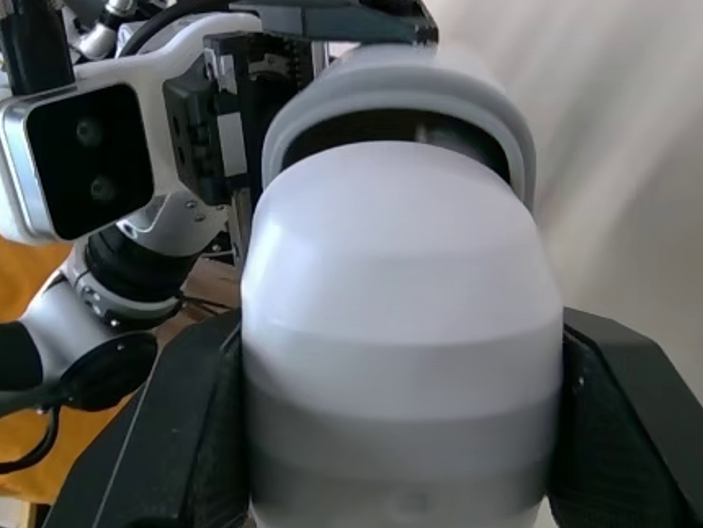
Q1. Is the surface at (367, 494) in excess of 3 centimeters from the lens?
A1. yes

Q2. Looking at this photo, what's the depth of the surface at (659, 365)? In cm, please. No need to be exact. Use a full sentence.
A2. The range from the camera to the surface at (659, 365) is 7 centimeters.

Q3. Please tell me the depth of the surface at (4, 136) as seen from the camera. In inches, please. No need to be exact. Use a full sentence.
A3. From the viewpoint of this photo, the surface at (4, 136) is 7 inches away.

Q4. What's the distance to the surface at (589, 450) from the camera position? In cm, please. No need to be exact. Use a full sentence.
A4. The distance between the lens and the surface at (589, 450) is 7 centimeters.

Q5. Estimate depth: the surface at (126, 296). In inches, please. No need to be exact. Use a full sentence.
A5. The surface at (126, 296) lies at roughly 13 inches from the camera.

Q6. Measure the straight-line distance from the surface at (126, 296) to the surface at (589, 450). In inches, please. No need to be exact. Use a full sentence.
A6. Measured point to point, the surface at (126, 296) and the surface at (589, 450) are 12 inches apart.

